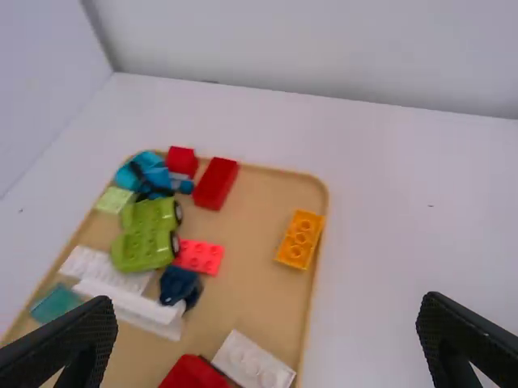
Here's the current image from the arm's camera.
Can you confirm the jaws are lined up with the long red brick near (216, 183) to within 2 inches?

no

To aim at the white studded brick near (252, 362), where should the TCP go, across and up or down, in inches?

0.4 inches to the left and 6.6 inches down

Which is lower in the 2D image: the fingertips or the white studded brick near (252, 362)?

the white studded brick near (252, 362)

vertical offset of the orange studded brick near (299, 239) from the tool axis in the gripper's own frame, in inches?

4.3 inches down

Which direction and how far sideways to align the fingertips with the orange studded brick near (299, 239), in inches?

1.3 inches to the right

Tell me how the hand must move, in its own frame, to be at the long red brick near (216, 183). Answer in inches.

2.3 inches to the left, 3.0 inches down and 10.6 inches forward

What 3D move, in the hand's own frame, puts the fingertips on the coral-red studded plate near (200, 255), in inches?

2.7 inches to the left, 4.9 inches down and 7.7 inches forward

